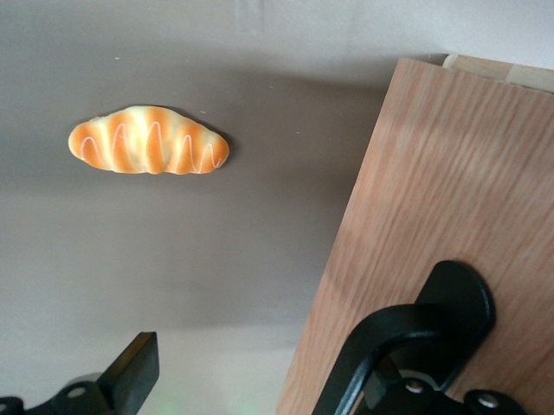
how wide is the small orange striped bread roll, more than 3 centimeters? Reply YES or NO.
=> YES
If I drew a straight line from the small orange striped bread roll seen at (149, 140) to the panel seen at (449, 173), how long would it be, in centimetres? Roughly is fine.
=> Just about 24 centimeters.
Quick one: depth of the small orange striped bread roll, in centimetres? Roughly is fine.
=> I'd say 29 centimeters.
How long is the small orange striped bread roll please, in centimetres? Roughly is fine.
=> It measures roughly 13 centimeters.
